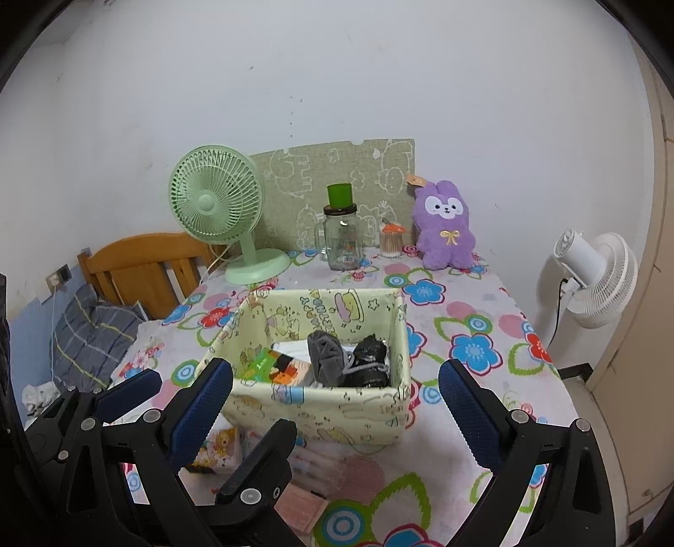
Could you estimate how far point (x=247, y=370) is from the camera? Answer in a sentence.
It's 10.9 inches away.

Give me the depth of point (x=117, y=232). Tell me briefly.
29.9 inches from the camera.

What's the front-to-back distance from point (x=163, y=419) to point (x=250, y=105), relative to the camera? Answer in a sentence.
That's about 18.3 inches.

